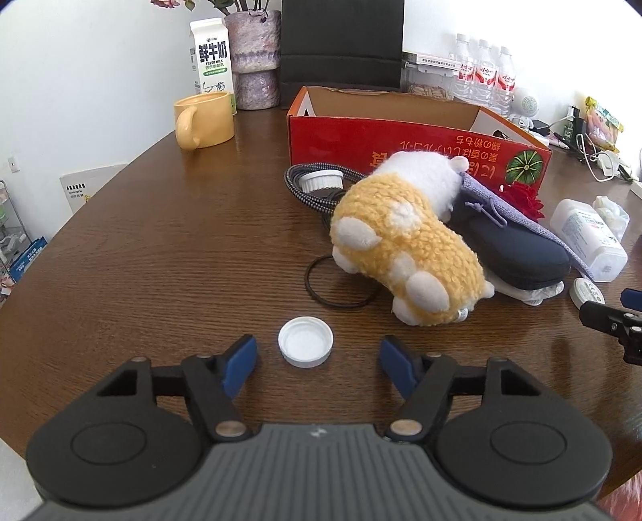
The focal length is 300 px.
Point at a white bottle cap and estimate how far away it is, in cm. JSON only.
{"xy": [306, 342], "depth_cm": 15.9}
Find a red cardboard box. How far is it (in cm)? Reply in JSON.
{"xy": [401, 140], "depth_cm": 28.6}
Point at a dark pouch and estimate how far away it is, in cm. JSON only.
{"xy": [518, 249], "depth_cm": 16.3}
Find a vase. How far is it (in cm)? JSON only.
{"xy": [253, 60], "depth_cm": 50.7}
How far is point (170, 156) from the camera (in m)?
0.401
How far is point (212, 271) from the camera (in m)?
0.213
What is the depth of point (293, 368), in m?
0.158
